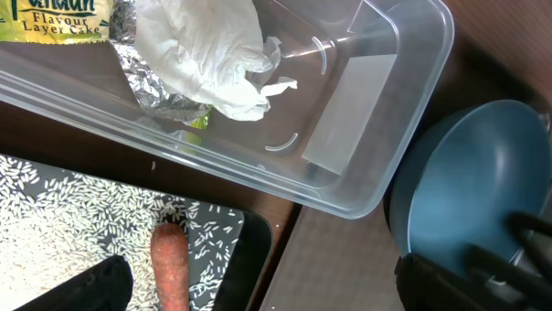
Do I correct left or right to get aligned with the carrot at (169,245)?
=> Left.
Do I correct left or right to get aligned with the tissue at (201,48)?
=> Left.
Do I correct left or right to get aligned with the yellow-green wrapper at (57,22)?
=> Left.
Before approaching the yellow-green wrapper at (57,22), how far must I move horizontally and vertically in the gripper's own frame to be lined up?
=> Left by 4.7 in, up by 2.8 in.
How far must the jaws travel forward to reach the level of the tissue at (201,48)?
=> 3.7 in.
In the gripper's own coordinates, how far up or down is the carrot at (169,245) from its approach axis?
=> Down by 2.8 in.
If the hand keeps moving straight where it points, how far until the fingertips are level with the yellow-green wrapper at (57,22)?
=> 4.7 in.
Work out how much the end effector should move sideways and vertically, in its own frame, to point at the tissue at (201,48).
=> Left by 1.2 in, up by 2.3 in.
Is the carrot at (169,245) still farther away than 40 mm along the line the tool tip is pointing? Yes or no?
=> Yes.
